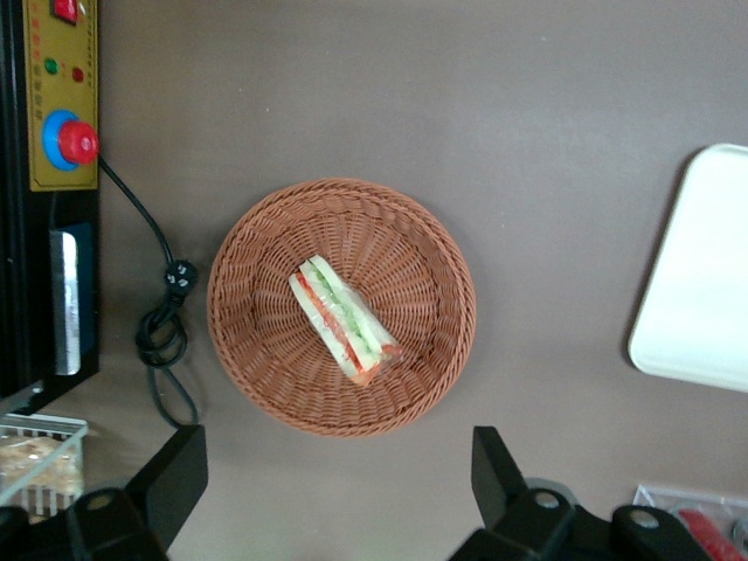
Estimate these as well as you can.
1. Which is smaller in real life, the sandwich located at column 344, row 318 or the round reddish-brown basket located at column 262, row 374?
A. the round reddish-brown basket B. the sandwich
B
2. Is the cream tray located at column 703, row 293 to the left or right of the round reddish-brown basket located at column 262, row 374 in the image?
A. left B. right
B
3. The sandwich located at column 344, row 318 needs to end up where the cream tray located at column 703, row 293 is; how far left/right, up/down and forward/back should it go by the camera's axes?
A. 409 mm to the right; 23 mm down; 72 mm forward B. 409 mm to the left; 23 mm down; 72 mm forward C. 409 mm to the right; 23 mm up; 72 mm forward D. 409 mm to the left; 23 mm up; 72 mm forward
C
